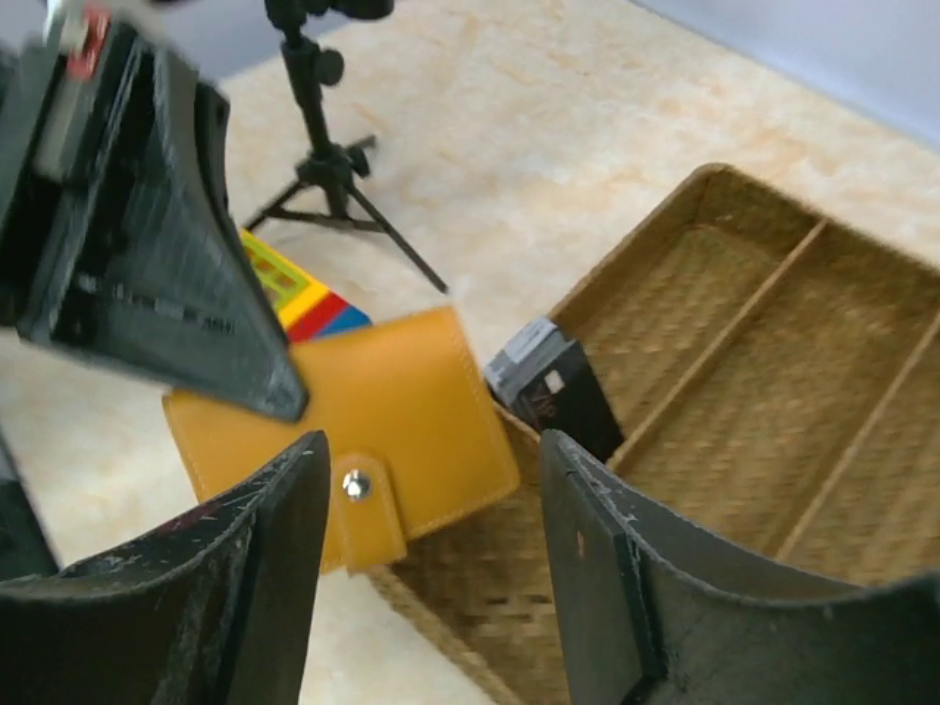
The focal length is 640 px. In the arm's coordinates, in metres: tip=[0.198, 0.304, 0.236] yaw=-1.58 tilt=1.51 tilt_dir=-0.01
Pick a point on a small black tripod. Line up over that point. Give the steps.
Small black tripod: at (337, 162)
Going straight down, the gripper lands at: (457, 625)
Gap right in the image ≈ -0.081 m
Gap up in the image ≈ 0.303 m
Image right, in the arm's axes = (cos(yaw), sin(yaw)) = (cos(-1.58), sin(-1.58)) = (-0.009, -1.000)
Image up, in the arm's axes = (-sin(yaw), cos(yaw)) = (1.000, -0.009)
Move = gap right * image right + gap up * image up = -0.081 * (-0.009, -1.000) + 0.303 * (1.000, -0.009) = (0.304, 0.078) m
Goal = tip + move = (0.198, 0.304) + (0.304, 0.078) = (0.502, 0.382) m
Length of the move = sqrt(0.304^2 + 0.078^2) = 0.314 m
Already lined up (within 0.02 m)? 0.314 >= 0.02, so no
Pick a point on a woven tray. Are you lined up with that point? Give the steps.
Woven tray: at (843, 395)
Going straight down, the gripper lands at: (457, 625)
Gap right in the image ≈ 0.245 m
Gap up in the image ≈ 0.147 m
Image right, in the arm's axes = (cos(yaw), sin(yaw)) = (cos(-1.58), sin(-1.58)) = (-0.009, -1.000)
Image up, in the arm's axes = (-sin(yaw), cos(yaw)) = (1.000, -0.009)
Move = gap right * image right + gap up * image up = 0.245 * (-0.009, -1.000) + 0.147 * (1.000, -0.009) = (0.145, -0.246) m
Goal = tip + move = (0.198, 0.304) + (0.145, -0.246) = (0.343, 0.058) m
Length of the move = sqrt(0.145^2 + (-0.246)^2) = 0.286 m
Lined up (within 0.02 m)? 0.286 >= 0.02, so no
